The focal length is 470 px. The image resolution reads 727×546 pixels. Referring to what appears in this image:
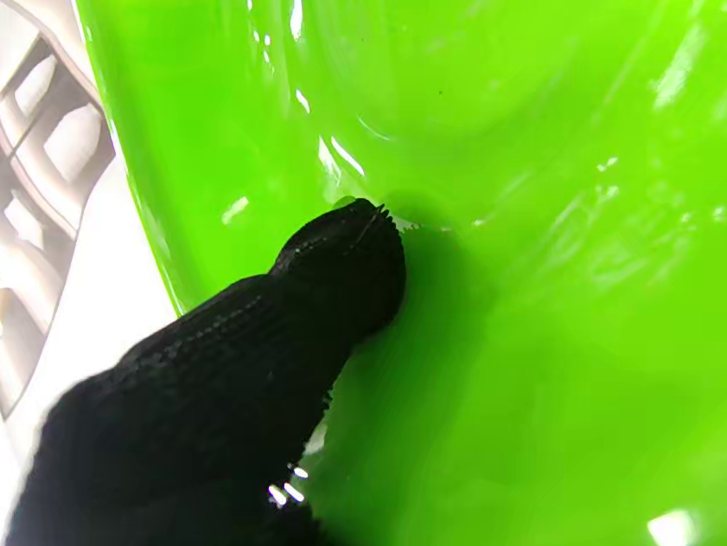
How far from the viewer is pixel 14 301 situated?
672 mm

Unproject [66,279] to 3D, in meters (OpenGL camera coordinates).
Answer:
(-0.350, -0.009, -0.601)

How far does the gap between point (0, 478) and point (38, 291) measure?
0.832 ft

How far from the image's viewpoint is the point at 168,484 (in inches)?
2.14

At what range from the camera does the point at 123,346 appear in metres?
0.535

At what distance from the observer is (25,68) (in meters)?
0.746

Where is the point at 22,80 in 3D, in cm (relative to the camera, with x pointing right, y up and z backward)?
(-48.7, 27.7, -73.6)

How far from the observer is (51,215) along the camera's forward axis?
61.6 cm

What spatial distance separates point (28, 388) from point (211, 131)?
2.140 feet

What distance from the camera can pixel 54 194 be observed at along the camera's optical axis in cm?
61.4

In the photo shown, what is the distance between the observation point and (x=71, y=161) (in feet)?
1.989

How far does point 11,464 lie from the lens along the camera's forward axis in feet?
2.115

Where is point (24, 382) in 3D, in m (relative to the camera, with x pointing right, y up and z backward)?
(-0.436, -0.142, -0.653)

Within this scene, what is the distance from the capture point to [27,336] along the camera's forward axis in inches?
25.76
